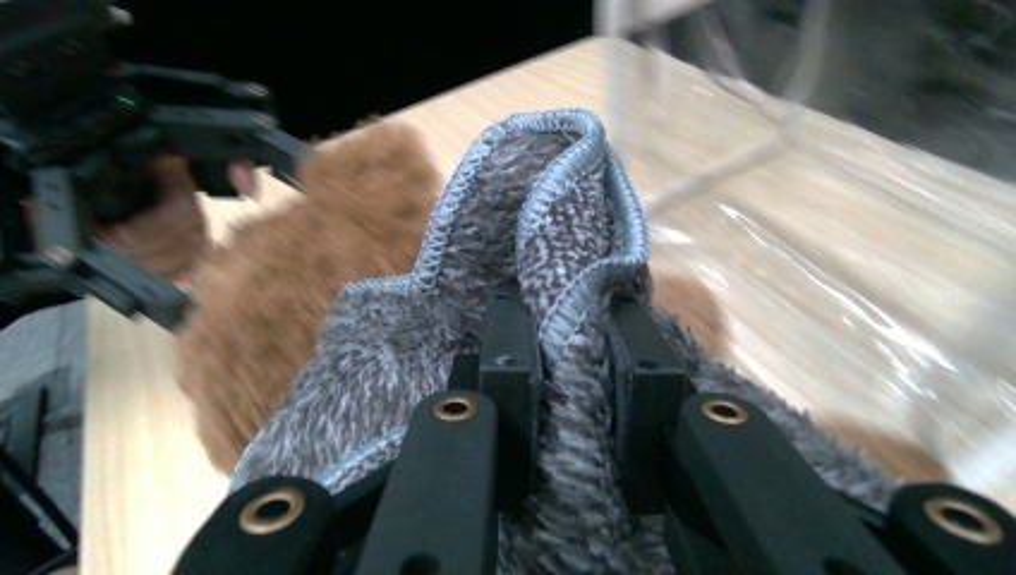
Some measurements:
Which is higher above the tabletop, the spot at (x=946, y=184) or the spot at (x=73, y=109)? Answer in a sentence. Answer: The spot at (x=73, y=109) is higher.
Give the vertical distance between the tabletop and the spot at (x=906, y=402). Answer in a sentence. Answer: It's 0 mm up.
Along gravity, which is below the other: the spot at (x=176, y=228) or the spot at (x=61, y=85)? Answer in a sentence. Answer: The spot at (x=176, y=228) is lower.
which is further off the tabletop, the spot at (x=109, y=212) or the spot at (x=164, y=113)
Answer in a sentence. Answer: It's the spot at (x=164, y=113).
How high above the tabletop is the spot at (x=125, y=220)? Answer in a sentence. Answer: It's 125 mm up.
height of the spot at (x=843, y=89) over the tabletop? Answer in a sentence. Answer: Its height is 34 mm.
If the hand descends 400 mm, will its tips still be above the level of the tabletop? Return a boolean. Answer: false
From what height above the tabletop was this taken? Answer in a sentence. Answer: The camera is at 249 mm.
